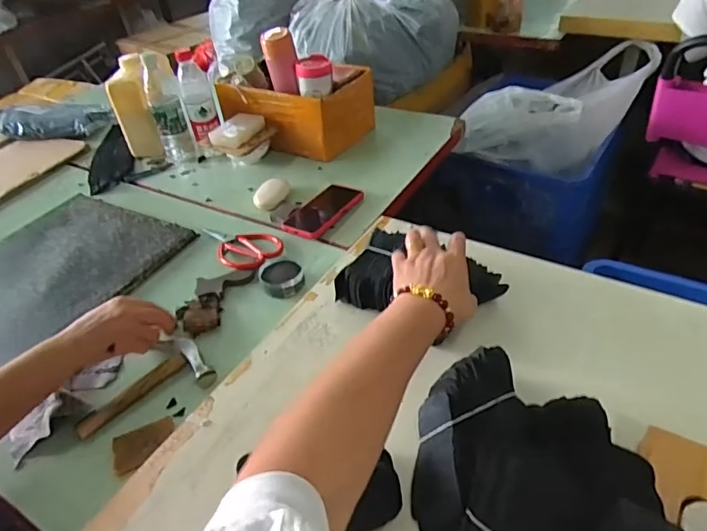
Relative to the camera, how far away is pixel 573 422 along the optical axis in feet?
1.304

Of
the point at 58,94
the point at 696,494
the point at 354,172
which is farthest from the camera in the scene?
the point at 58,94

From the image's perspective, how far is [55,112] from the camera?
1.265 metres

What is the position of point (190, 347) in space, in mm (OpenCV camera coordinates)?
(-220, 110, 666)

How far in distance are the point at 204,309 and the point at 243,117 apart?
19.75 inches

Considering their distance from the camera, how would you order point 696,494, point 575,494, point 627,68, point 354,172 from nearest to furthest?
point 575,494
point 696,494
point 354,172
point 627,68

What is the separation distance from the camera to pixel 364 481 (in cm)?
34.1

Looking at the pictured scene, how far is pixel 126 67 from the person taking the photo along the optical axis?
106.3 cm

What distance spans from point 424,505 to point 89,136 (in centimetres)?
121.2

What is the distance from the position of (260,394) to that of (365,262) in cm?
20.1

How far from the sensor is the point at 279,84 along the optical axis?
3.321 feet

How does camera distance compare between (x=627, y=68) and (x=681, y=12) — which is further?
(x=627, y=68)

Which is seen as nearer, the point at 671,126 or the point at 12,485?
the point at 12,485

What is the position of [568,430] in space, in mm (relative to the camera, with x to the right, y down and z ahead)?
(171, 131, 392)

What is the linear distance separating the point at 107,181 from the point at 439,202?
76.1 centimetres

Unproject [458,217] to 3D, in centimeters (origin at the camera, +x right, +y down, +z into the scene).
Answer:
(26.0, -12.0, 122.9)

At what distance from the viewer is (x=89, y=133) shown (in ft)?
4.108

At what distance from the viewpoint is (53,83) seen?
1821 millimetres

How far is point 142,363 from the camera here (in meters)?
0.665

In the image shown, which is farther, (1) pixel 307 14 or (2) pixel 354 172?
(1) pixel 307 14

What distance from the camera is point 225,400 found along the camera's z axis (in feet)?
1.779

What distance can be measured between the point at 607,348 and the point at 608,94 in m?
1.108

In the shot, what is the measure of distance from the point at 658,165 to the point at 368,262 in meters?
1.151
